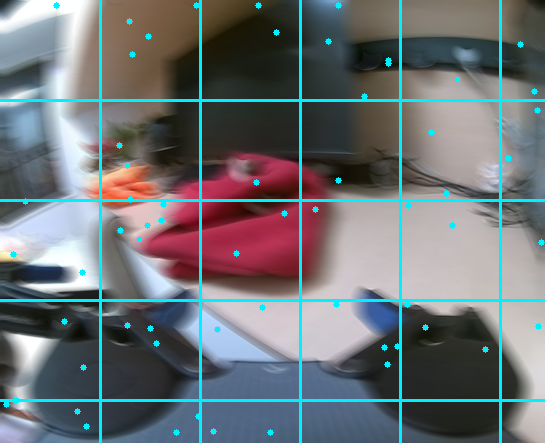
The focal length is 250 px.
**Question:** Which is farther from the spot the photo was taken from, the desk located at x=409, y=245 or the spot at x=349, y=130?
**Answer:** The spot at x=349, y=130, it's more distant.

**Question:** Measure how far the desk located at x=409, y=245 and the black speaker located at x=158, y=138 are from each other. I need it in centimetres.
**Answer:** It's about 118.1cm.

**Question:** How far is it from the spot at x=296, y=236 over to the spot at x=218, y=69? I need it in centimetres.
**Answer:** roughly 61.1cm

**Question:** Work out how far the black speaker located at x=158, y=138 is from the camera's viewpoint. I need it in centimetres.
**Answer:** Estimated at 107.6cm.

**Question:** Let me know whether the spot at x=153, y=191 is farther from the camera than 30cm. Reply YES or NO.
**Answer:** YES

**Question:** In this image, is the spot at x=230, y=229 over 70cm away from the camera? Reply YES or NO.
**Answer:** NO

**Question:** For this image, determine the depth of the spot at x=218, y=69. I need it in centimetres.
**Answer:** Roughly 61.1cm from the viewpoint.

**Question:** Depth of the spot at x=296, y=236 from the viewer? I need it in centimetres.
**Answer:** About 30.3cm from the camera.

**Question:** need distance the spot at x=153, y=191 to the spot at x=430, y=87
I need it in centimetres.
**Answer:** Just about 86.7cm.

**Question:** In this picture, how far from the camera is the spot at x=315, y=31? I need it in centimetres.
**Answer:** That's 40.3cm.

